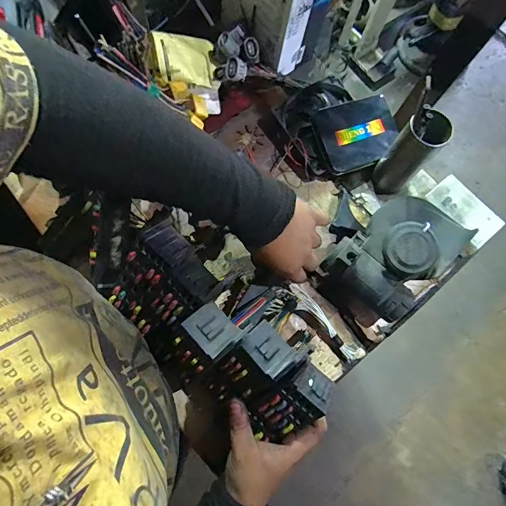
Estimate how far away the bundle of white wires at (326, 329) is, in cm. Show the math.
Opposite edges: (288, 286), (360, 359)
Physical size ≈ 13.2 cm
Apparent size = √((360 - 288)² + (359 - 286)²) = 103 px
Focal length ≈ 350 px
Distance from the camera = focal length · physical size / apparent size = 350 · 13.2 / 103 = 44.9 cm
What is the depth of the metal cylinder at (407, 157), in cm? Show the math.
Opposite edges: (373, 187), (446, 116)
Physical size ≈ 13.2 cm
Apparent size = √((446 - 373)² + (187 - 116)²) = 102 px
Distance from the camera = focal length · physical size / apparent size = 350 · 13.2 / 102 = 45.3 cm
